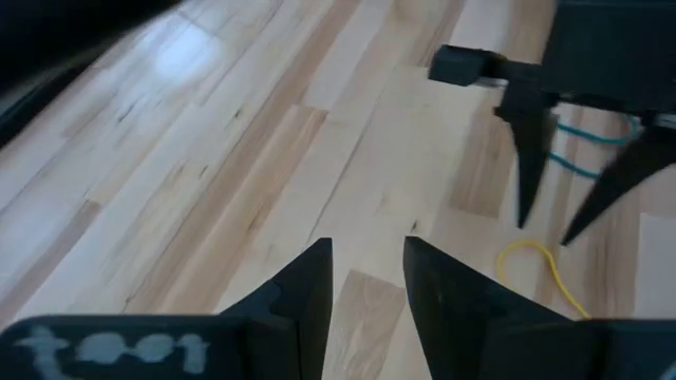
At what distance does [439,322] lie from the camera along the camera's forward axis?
3.08 inches

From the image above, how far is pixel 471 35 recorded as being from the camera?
1.218 feet

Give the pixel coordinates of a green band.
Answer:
[596,137]

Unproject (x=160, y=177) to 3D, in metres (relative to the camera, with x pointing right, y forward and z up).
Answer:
(-0.186, 0.351, 0.017)

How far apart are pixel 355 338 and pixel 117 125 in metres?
0.381

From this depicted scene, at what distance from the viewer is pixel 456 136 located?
303 millimetres

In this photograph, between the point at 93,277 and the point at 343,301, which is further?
the point at 93,277

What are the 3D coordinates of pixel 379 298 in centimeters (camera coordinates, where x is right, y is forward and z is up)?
(2.8, 24.3, -7.4)

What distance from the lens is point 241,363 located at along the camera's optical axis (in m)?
0.036

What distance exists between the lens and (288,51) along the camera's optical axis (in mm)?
420

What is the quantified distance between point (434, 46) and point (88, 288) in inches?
16.28

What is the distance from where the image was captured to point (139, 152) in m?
0.378

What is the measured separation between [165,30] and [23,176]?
0.904 feet

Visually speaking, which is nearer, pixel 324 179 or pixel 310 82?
pixel 324 179

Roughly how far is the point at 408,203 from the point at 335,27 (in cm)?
26.9

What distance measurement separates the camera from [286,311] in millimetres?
61

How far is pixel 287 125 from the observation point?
0.354 meters

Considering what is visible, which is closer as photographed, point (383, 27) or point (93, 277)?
point (93, 277)
